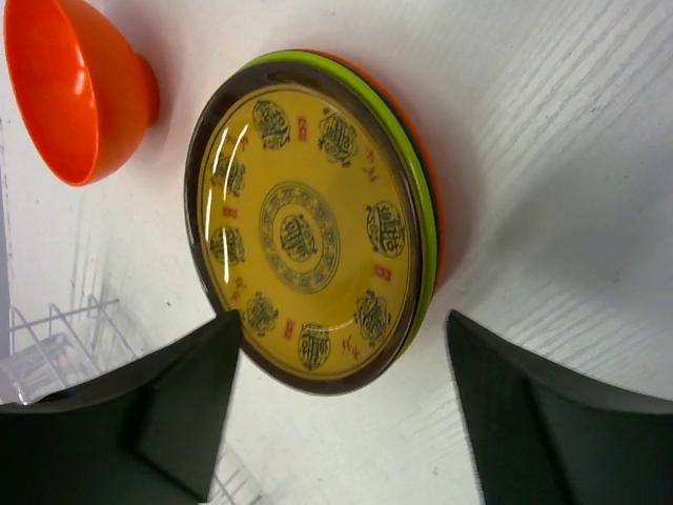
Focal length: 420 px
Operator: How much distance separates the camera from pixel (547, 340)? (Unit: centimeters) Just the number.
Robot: 16.4
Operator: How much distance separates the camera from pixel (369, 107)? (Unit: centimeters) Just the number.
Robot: 14.8
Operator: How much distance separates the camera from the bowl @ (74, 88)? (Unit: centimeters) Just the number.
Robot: 27.4
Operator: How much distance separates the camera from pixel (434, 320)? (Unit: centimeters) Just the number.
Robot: 19.3
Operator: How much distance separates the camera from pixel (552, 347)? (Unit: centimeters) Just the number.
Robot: 16.3
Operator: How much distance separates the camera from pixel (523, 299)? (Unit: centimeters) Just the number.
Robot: 16.5
